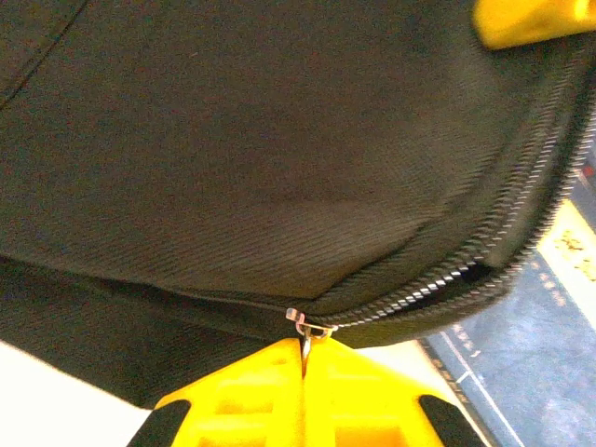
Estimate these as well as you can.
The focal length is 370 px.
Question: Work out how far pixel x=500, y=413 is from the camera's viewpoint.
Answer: 0.184m

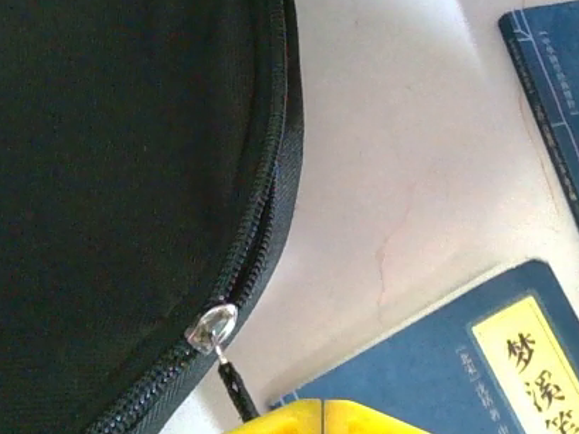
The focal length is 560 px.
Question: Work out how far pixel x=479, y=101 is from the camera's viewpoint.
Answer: 0.280m

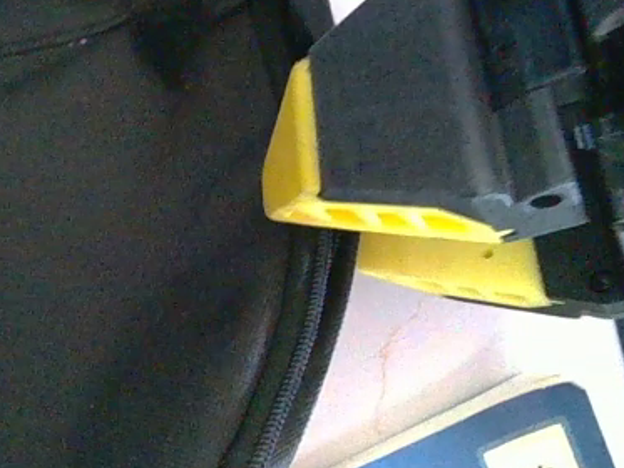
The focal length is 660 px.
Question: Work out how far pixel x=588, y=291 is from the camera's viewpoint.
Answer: 0.163m

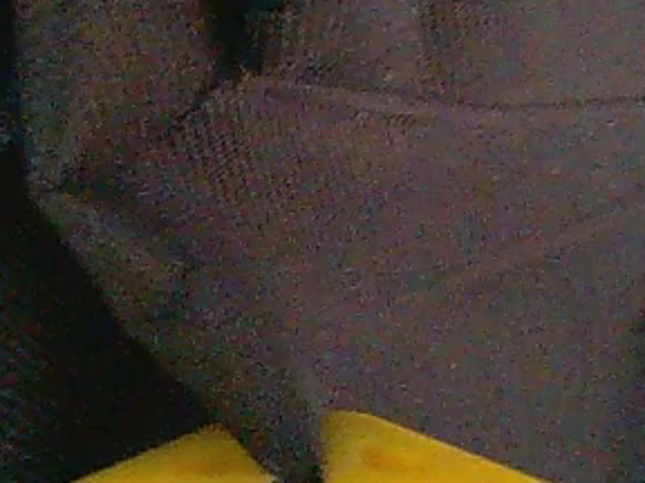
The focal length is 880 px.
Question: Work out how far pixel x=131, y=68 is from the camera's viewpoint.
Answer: 0.082m

